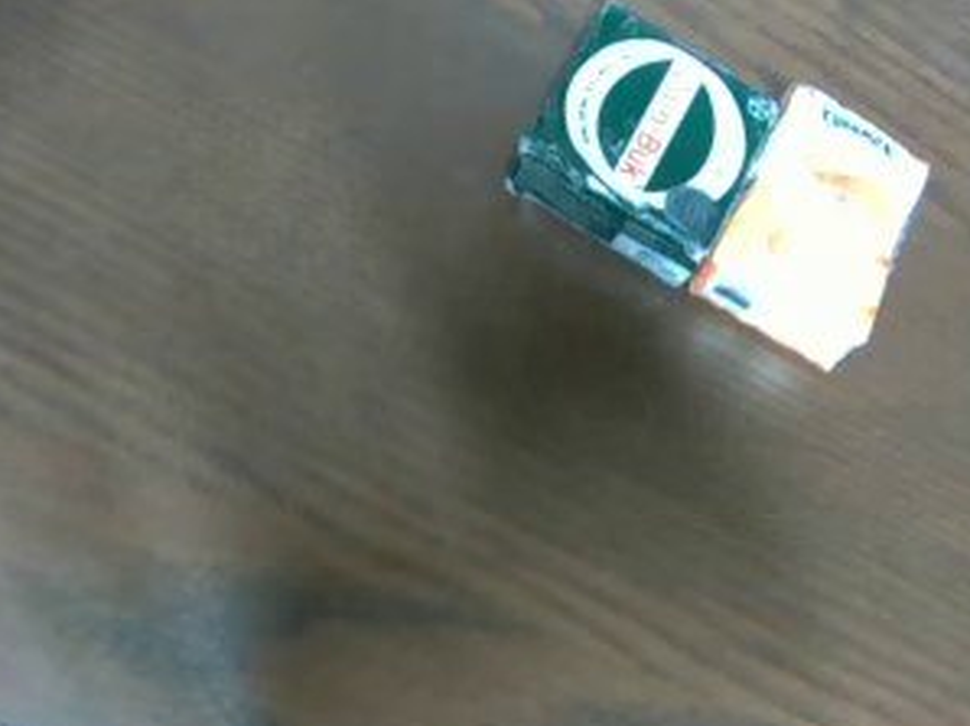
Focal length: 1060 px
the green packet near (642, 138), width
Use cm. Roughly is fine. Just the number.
6
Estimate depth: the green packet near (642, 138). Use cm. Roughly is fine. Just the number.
31
